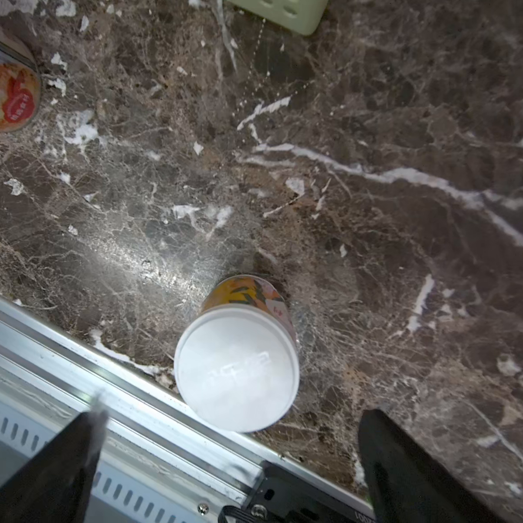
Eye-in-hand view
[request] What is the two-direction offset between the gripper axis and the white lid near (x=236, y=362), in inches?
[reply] 0.2 in right / 0.9 in down.
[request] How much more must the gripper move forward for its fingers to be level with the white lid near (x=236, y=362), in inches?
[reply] 2.0 in.
